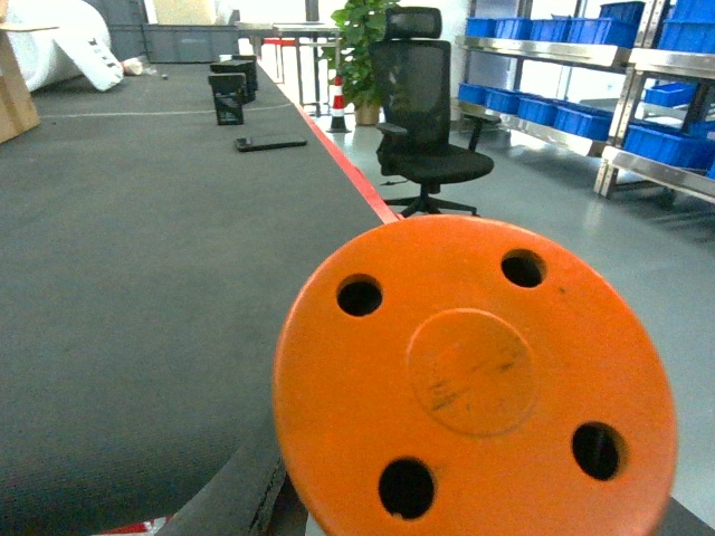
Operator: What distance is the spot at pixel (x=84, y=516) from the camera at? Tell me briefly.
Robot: Approximately 33.4 centimetres.
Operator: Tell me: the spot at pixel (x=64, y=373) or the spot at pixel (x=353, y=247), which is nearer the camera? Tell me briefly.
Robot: The spot at pixel (x=353, y=247) is nearer the lens.
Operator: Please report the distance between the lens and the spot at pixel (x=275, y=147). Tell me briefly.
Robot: Roughly 106.1 centimetres.
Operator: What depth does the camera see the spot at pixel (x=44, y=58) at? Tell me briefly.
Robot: Its depth is about 154.7 centimetres.
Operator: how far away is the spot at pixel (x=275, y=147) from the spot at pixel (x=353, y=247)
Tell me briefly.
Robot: I get 104.5 centimetres.
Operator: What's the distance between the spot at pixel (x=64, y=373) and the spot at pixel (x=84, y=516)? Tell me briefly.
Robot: Close to 13.3 centimetres.
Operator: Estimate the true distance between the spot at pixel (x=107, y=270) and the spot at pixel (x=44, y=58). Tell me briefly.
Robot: Looks like 146.7 centimetres.
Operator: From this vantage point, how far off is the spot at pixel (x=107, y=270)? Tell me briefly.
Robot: I'd say 56.7 centimetres.
